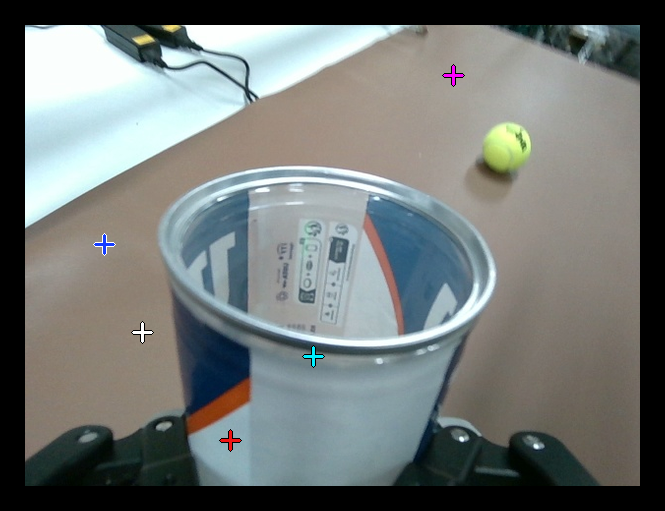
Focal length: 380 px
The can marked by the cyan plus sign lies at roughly 3 in from the camera.
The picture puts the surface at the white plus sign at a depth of 14 in.
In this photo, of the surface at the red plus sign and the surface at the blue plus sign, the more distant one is the surface at the blue plus sign.
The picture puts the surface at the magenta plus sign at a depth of 31 in.
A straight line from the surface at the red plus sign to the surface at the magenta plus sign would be 33 in long.
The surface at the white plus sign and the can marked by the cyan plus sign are 13 in apart.
